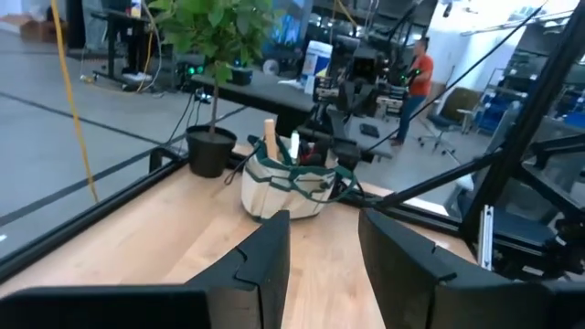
[INFO] breadth of the black pot at 210,146 (inches): 4
[INFO] est. distance the black pot at 210,146 to the wooden handle at 269,122 (inches): 8
[INFO] farther object (the wooden handle at 269,122 | the black pot at 210,146): black pot
